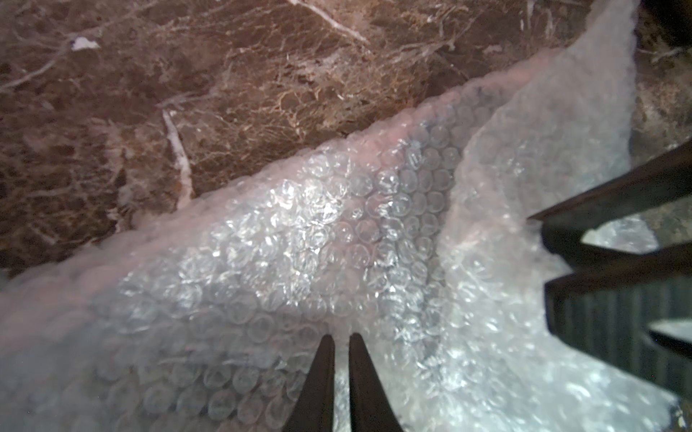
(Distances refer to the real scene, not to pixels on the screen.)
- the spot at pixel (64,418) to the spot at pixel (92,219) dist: 64 mm
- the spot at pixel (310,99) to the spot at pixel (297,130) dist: 18 mm
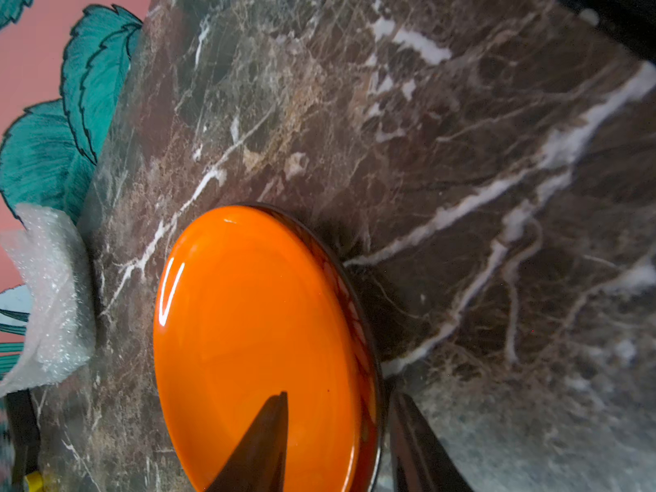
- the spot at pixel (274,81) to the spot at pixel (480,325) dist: 151 mm
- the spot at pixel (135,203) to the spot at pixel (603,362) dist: 318 mm
